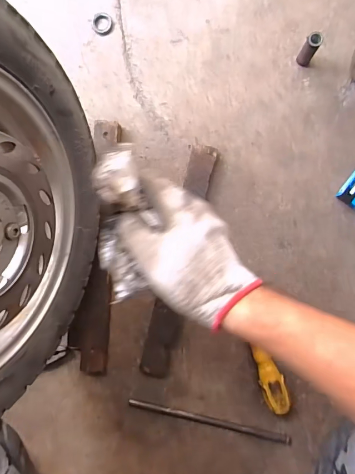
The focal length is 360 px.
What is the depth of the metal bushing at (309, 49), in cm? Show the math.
Opposite edges: (319, 31), (301, 66)
Actual size ≈ 5.0 cm
Size in pixels = sqrt((319 - 301)^2 + (66 - 31)^2) = 39 px
Distance = focal length * actual size / size in pixels = 360 * 5.0 / 39 = 46.2 cm
